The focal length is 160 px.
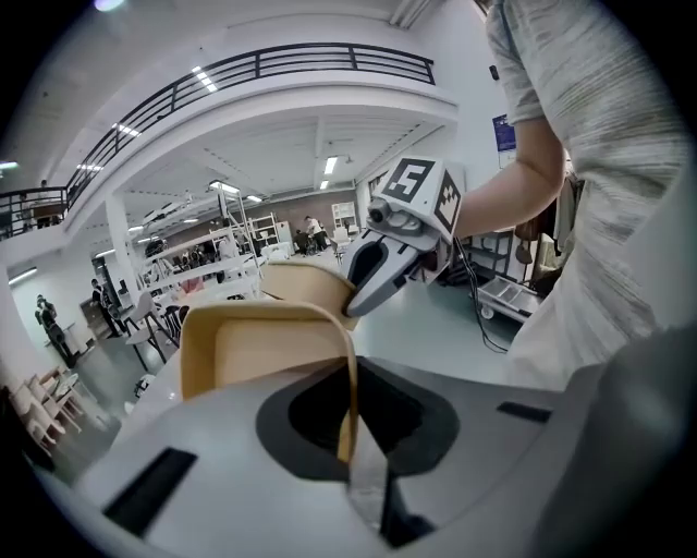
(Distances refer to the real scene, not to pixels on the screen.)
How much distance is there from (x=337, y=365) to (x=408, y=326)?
5.458 ft

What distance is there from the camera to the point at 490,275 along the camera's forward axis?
5.643 feet

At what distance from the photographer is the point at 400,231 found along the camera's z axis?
6.82 inches

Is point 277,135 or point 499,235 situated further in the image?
point 277,135

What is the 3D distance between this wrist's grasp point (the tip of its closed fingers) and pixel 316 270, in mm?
97

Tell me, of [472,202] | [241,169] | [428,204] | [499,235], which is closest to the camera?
[428,204]

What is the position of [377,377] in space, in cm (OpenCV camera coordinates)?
(1.6, 5.4, 8.2)

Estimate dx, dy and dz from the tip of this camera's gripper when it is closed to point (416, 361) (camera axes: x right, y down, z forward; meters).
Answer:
(0.535, 0.606, 1.070)

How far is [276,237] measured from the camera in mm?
5626

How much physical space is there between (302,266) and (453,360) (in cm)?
140.5

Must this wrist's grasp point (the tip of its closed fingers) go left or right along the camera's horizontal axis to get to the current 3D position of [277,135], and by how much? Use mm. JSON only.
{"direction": "left", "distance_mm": 1209}

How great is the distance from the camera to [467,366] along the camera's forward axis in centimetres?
98.2

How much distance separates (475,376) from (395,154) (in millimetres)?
4441

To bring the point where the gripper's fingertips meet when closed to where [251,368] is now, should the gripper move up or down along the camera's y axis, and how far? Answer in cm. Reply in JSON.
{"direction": "down", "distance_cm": 3.5}

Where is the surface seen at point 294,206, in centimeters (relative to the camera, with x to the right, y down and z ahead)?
(-194.7, -261.6, 546.2)

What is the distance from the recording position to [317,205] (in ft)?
18.282

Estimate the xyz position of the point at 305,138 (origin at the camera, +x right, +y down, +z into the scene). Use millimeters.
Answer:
(-798, -2592, 2433)

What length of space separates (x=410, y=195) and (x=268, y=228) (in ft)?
20.843

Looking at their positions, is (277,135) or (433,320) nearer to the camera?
(433,320)

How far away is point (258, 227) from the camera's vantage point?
5449 millimetres

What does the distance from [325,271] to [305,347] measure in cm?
7.8

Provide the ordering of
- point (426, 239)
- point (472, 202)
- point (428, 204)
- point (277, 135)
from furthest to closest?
1. point (277, 135)
2. point (472, 202)
3. point (426, 239)
4. point (428, 204)

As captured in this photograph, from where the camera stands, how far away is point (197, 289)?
2489 millimetres

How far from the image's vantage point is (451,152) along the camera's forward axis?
1965 mm

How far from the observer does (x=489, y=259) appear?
6.354 feet

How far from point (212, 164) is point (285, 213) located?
3.485 meters
